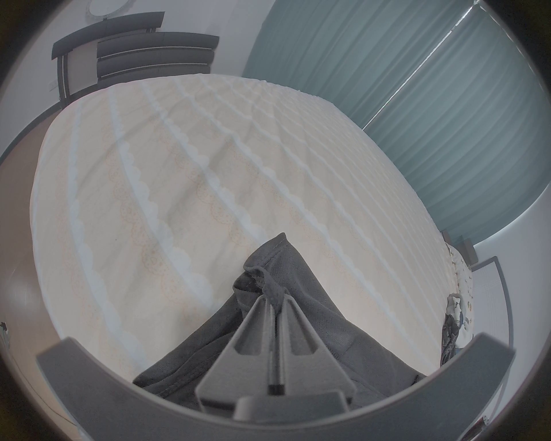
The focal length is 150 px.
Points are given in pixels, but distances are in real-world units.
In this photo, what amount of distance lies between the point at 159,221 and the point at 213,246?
56 millimetres

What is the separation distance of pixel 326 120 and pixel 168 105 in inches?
22.61

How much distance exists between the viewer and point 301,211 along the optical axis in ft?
0.67

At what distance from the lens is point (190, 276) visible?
11.1cm

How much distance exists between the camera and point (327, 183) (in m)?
0.27

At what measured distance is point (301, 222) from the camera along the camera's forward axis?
194mm

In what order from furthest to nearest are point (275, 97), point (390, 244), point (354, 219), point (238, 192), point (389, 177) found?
point (389, 177) → point (275, 97) → point (390, 244) → point (354, 219) → point (238, 192)

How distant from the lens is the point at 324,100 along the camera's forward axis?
87.8 centimetres

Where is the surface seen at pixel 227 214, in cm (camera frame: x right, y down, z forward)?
(-5.1, -0.6, 15.4)

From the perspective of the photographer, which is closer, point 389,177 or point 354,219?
point 354,219

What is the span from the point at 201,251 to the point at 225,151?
0.475ft

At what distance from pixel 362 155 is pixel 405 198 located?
0.31m

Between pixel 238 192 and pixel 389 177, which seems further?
pixel 389 177

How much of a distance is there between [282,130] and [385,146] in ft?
4.37

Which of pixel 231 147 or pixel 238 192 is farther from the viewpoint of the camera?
pixel 231 147

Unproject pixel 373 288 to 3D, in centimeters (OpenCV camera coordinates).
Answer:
(15.5, 10.8, 19.7)

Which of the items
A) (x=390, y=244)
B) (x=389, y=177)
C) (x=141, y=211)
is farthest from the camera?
(x=389, y=177)

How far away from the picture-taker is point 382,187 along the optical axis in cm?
43.0

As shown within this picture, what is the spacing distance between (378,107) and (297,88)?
0.83 m

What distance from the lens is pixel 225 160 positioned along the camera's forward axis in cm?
18.9

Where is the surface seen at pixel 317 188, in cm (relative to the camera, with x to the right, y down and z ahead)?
(7.3, -5.5, 24.6)

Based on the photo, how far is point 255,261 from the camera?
0.13 m

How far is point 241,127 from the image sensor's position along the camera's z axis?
24.3 centimetres
